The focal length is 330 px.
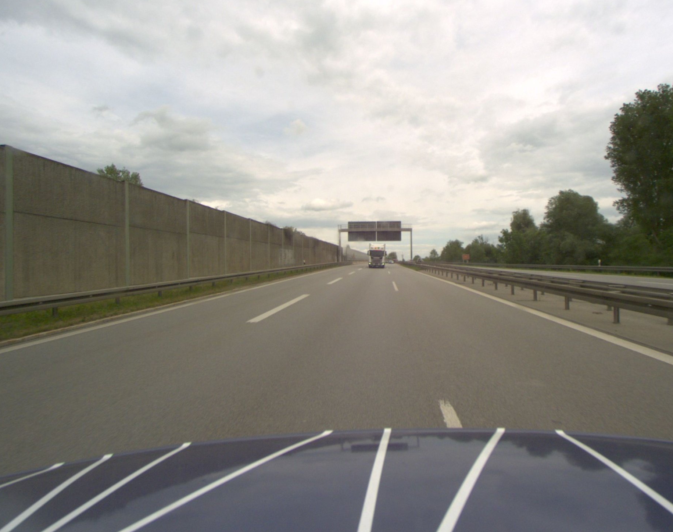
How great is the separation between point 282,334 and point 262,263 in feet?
68.9

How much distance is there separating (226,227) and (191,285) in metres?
7.86

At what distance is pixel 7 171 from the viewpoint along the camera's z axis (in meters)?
10.2

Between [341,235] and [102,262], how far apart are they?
59.3 m

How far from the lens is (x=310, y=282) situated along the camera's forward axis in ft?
74.4

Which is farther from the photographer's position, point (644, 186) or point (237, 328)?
point (644, 186)

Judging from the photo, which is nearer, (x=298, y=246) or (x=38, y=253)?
(x=38, y=253)

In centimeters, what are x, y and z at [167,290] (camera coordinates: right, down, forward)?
(-610, 91, 1361)

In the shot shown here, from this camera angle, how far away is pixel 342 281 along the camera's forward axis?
23.5 meters

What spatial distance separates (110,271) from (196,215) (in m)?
6.15

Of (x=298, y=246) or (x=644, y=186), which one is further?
(x=644, y=186)

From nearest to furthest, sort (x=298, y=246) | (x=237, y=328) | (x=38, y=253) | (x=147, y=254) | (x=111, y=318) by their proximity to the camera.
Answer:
(x=237, y=328) < (x=111, y=318) < (x=38, y=253) < (x=147, y=254) < (x=298, y=246)

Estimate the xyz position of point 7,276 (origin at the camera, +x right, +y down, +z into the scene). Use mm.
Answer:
(-8406, 258, 10239)

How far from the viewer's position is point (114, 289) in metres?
13.7

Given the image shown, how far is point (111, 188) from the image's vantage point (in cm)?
1357

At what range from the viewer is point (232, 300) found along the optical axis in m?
14.5

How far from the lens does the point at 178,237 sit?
17.4m

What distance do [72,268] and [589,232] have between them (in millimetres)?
75725

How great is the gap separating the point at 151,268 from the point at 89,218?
340 centimetres

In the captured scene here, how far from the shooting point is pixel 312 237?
46445mm

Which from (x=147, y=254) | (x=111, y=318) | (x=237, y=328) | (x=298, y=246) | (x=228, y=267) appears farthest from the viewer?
(x=298, y=246)

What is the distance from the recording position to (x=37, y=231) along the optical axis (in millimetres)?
11011

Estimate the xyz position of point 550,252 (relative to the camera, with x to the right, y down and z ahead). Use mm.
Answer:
(48000, -3080, 67979)
